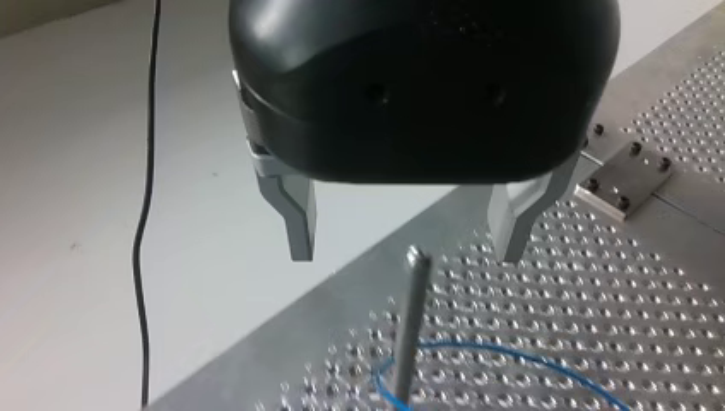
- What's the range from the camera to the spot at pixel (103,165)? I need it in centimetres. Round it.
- About 49 centimetres.
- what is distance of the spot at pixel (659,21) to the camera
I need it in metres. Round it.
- About 0.71 metres.
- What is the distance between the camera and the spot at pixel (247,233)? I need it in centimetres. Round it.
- About 44 centimetres.
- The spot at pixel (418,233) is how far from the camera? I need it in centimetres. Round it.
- About 44 centimetres.
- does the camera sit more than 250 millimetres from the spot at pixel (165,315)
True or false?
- True.
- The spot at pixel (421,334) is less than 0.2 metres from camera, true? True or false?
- False.
